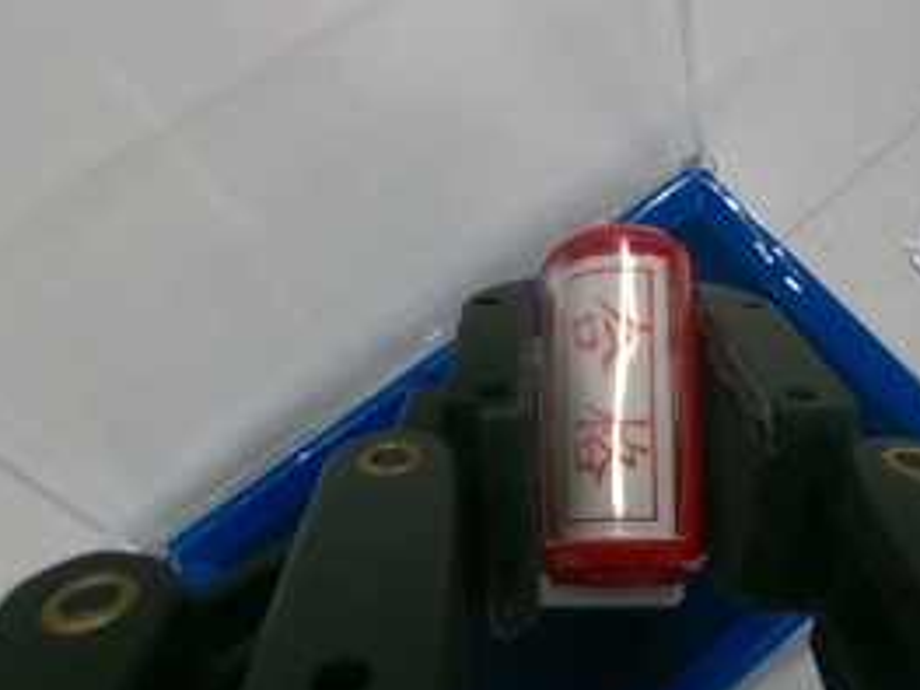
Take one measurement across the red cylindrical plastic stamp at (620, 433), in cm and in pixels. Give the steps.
True size ≈ 4.9 cm
Opposite edges: (620, 225), (620, 586)
Size in the image = 586 − 225 = 361 px
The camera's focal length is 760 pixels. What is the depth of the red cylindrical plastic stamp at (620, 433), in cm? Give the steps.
Distance = focal length × true size / size in the image = 760 × 4.9 / 361 = 10.3 cm
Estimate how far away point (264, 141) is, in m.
0.18
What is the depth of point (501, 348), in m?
0.10
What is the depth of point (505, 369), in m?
0.09
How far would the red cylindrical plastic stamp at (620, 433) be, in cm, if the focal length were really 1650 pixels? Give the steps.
Distance = focal length × true size / size in the image = 1650 × 4.9 / 361 = 22.4 cm
